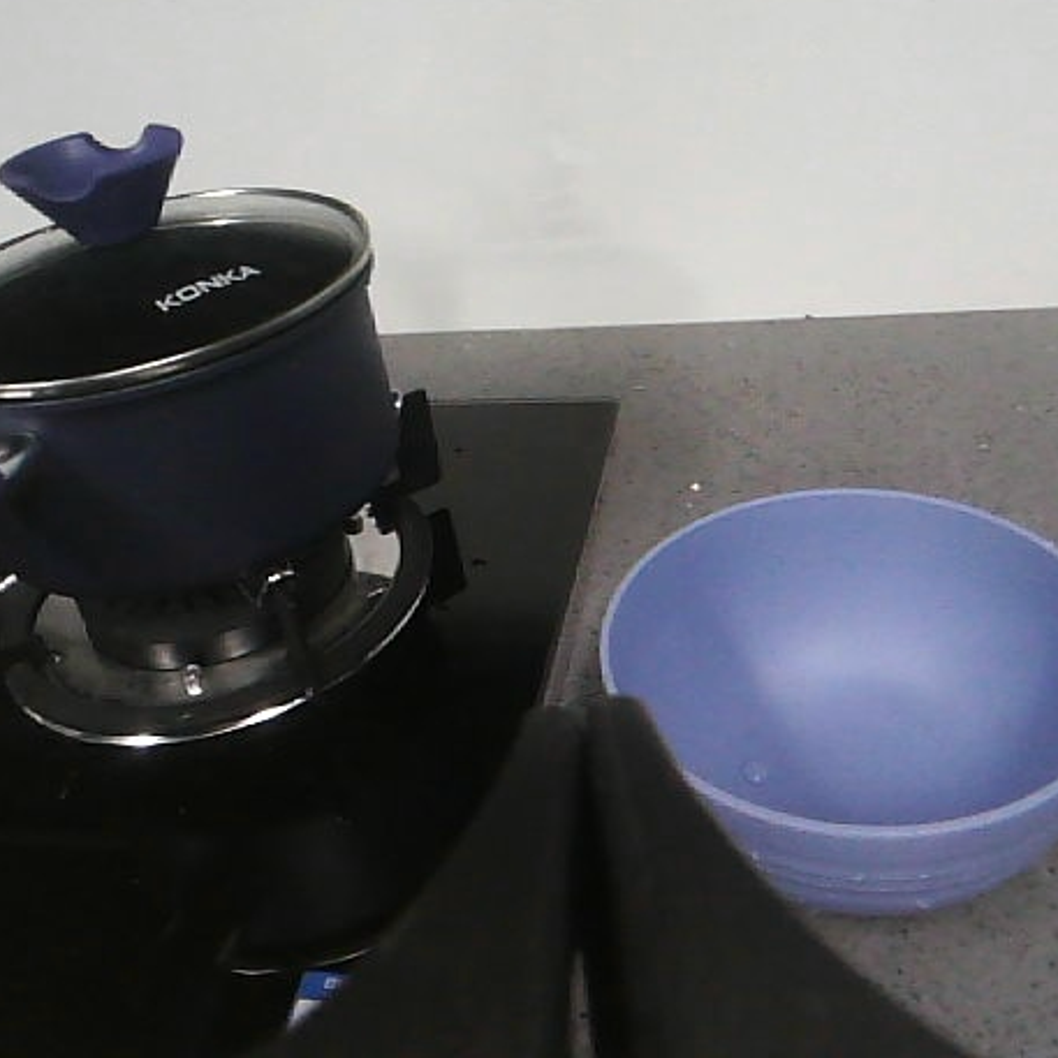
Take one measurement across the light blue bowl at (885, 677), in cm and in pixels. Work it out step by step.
Real size: about 14.8 cm
Edges: (741, 504), (1038, 857)
Apparent size = sqrt((1038 - 741)^2 + (857 - 504)^2) = 461 px
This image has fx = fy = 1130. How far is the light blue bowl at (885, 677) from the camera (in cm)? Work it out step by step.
Depth = focal length * real size / apparent size = 1130 * 14.8 / 461 = 36.3 cm
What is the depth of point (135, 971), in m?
0.340
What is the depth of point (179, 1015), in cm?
32.7
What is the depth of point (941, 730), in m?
0.379
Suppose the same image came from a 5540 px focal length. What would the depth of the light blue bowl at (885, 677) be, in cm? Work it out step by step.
Depth = focal length * real size / apparent size = 5540 * 14.8 / 461 = 177.9 cm
